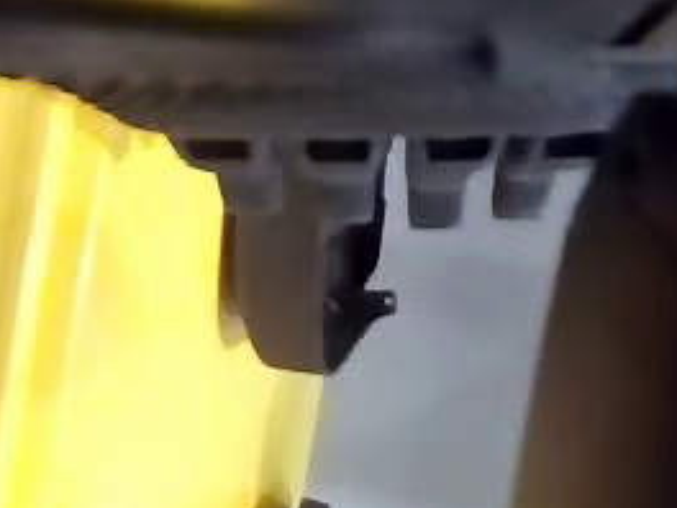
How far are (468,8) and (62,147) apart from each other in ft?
0.466

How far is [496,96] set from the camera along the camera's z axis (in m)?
0.061

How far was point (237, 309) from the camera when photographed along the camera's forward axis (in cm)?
33.9

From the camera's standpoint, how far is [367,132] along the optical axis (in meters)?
0.073

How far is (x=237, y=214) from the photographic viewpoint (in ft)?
0.976

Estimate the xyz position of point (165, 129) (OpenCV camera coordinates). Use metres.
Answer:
(-0.018, -0.013, 0.081)

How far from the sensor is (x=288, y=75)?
0.059 meters

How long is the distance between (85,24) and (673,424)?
0.156 ft

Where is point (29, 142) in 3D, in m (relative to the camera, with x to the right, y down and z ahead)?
(-0.065, -0.023, 0.169)

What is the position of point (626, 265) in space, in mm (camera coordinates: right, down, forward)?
(20, 1, 51)

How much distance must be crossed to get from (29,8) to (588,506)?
2.06 inches

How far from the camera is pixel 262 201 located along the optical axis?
10.9 cm

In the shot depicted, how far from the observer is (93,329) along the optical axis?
0.662ft

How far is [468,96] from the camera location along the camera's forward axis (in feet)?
0.200

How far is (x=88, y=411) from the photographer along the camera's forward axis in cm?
20.7
